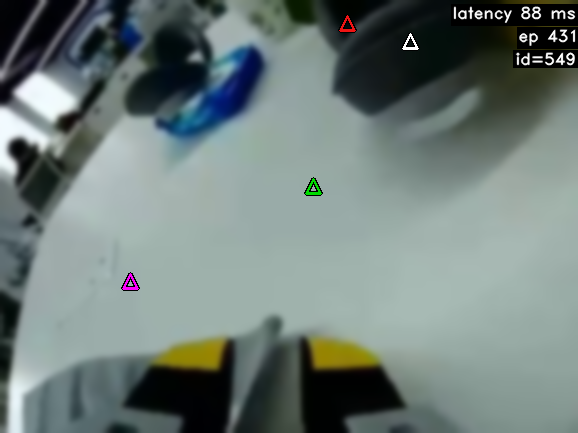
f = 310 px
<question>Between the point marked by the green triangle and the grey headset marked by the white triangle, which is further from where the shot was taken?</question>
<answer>The point marked by the green triangle</answer>
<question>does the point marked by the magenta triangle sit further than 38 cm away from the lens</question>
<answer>No</answer>
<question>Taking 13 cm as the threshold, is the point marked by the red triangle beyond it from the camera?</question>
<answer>Yes</answer>
